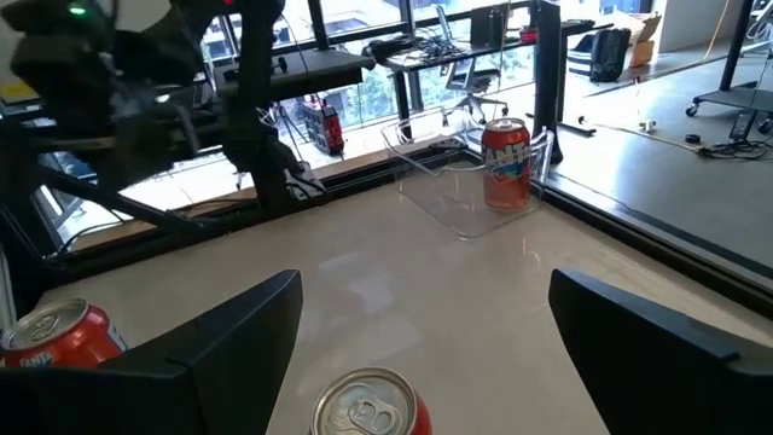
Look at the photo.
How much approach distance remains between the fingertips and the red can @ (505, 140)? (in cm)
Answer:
42.3 cm more.
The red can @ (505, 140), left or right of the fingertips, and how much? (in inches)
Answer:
Roughly 5.3 in to the right for the red can @ (505, 140).
